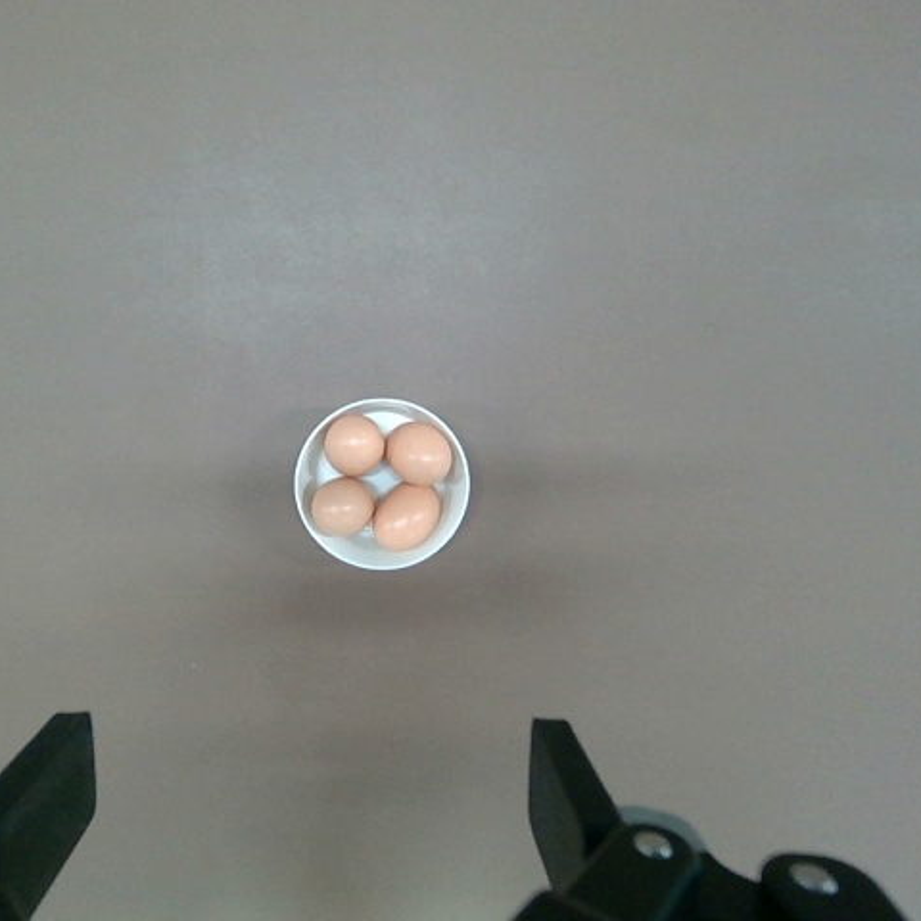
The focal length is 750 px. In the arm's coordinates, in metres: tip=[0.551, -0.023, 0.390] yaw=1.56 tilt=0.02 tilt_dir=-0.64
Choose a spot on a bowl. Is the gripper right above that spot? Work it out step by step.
Bowl: at (382, 484)
Going straight down, the gripper lands at: (352, 483)
Offset right in the image ≈ 0.022 m
Offset up in the image ≈ -0.004 m
Image right, in the arm's axes = (cos(yaw), sin(yaw)) = (cos(1.56), sin(1.56)) = (0.011, 1.000)
Image up, in the arm's axes = (-sin(yaw), cos(yaw)) = (-1.000, 0.011)
Move = offset right × image right + offset up × image up = 0.022 × (0.011, 1.000) + (-0.004) × (-1.000, 0.011) = (0.004, 0.022) m
Goal = tip + move = (0.551, -0.023) + (0.004, 0.022) = (0.555, -0.001) m
Length of the move = √(0.004² + 0.022²) = 0.022 m
Lined up (within 0.02 m)? 0.022 ≥ 0.02, so no
